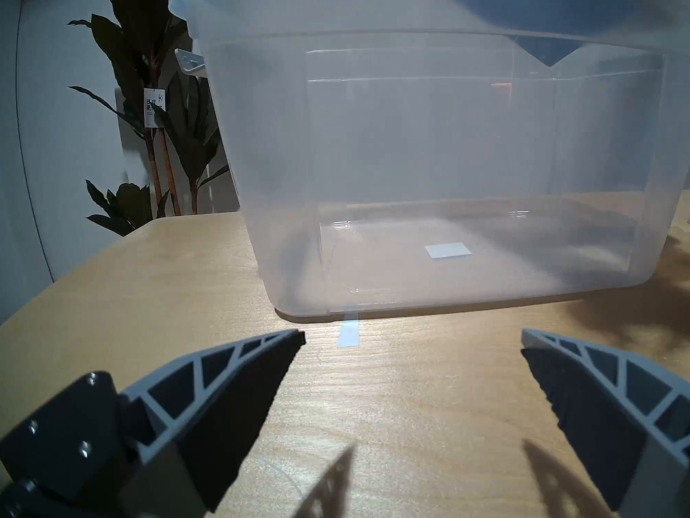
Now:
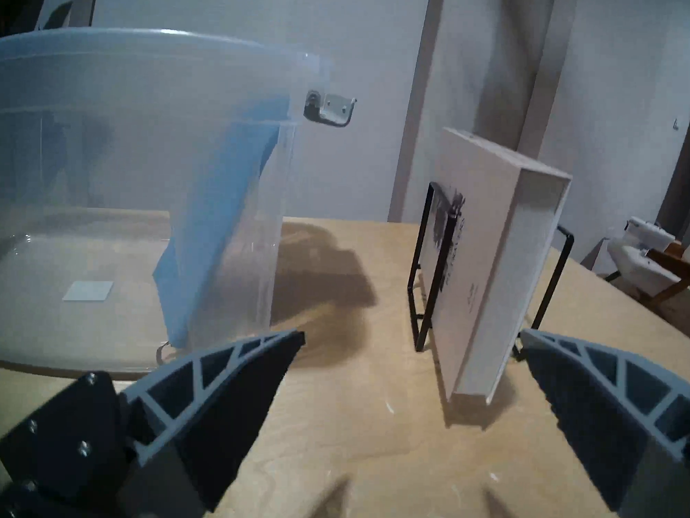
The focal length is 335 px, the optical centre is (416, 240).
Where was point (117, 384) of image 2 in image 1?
[562, 304]
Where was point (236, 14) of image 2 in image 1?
hidden
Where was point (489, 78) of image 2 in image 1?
hidden
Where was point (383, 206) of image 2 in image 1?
hidden
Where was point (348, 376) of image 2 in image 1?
out of view
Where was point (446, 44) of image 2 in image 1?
hidden
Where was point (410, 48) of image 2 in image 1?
hidden
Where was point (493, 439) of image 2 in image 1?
out of view
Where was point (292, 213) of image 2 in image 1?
hidden
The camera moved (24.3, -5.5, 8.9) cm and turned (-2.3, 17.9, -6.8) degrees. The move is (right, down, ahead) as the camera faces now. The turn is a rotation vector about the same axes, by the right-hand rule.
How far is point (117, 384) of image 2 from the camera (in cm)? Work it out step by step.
In image 1: (562, 304)
Lens distortion: too large to triangulate
Estimated depth ~ 20.4 cm
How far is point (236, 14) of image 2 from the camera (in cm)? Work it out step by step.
In image 1: hidden, so can't triangulate
Estimated depth ~ 113.8 cm
